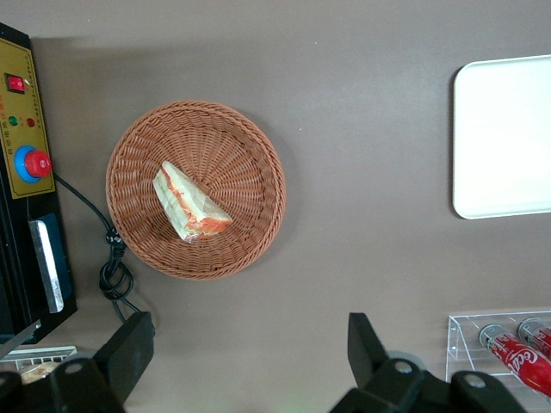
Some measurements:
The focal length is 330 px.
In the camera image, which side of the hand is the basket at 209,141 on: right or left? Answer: Left
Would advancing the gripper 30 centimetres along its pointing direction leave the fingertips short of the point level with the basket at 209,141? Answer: Yes
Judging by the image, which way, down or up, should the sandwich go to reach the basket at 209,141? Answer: Up
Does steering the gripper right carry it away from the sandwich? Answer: Yes
